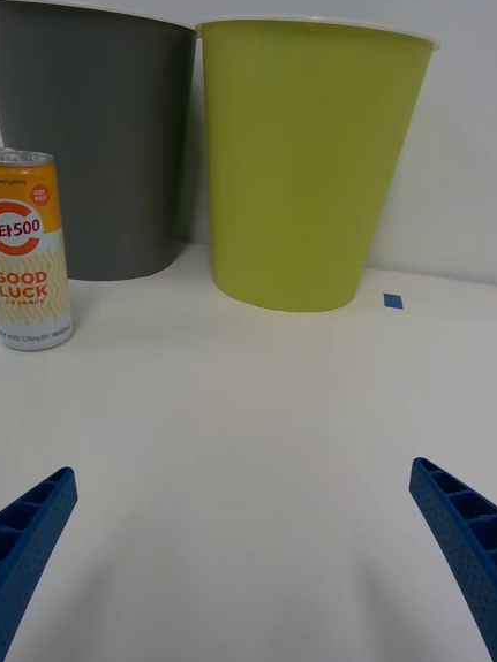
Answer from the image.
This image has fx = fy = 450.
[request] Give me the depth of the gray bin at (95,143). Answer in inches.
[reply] Roughly 15.4 in.
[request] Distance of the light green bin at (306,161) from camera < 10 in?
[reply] no
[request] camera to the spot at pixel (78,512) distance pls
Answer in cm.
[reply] About 21.2 cm.
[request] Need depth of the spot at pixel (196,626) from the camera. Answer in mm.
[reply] It's 171 mm away.
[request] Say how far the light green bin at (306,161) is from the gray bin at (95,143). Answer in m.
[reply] About 0.182 m, straight-line.
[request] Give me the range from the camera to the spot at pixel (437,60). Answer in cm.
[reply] Close to 46.2 cm.
